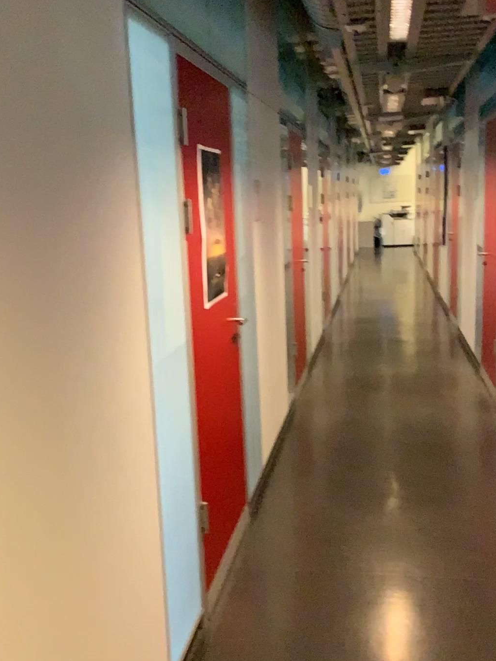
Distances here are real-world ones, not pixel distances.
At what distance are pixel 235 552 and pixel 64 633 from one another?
6.26 ft

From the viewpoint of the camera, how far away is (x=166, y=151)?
2.64 meters

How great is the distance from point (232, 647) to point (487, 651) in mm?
908

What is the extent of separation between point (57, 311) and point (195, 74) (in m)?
1.97

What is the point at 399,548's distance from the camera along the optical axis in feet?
11.5

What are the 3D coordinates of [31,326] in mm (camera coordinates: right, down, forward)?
(-432, -8, 1525)

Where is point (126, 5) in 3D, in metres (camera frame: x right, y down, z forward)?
(-0.34, -0.91, 2.17)

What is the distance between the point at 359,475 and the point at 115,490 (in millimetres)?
2624

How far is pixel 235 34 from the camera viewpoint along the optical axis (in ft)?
13.1

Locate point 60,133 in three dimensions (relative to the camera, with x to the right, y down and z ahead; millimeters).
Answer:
(-408, -430, 1679)

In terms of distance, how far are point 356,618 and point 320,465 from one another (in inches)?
66.3

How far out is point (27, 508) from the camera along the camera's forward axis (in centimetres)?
150

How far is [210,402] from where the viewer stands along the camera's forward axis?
3.27 meters

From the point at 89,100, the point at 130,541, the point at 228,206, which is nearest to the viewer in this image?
the point at 89,100

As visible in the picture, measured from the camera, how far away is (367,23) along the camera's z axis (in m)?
3.21

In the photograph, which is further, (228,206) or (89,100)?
(228,206)

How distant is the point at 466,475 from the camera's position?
434 cm

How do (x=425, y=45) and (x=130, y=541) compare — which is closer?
(x=130, y=541)

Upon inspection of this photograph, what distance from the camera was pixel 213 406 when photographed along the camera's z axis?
330 centimetres

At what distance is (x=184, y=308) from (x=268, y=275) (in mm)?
1903

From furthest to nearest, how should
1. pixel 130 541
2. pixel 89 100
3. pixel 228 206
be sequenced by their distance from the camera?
pixel 228 206 → pixel 130 541 → pixel 89 100

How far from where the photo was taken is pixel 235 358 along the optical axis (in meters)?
3.54
